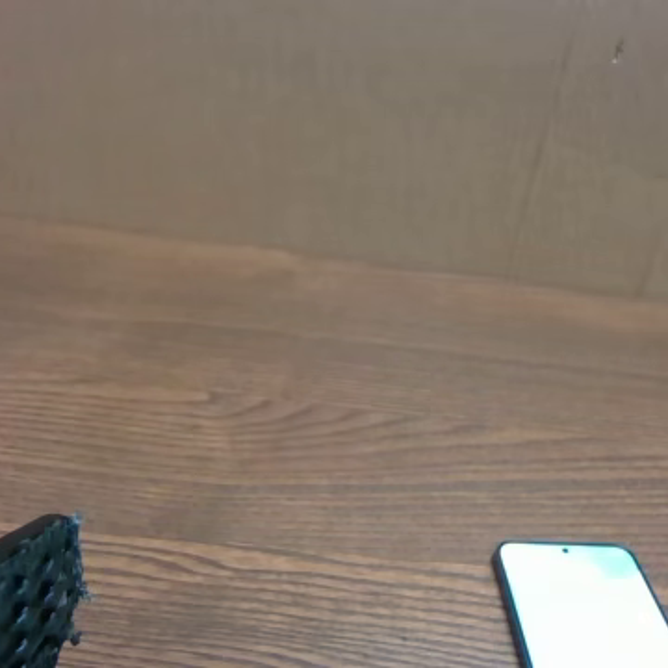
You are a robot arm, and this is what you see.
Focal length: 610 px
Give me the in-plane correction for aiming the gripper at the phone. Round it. right 4 inches; down 7 inches
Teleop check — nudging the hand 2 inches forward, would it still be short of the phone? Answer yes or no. yes
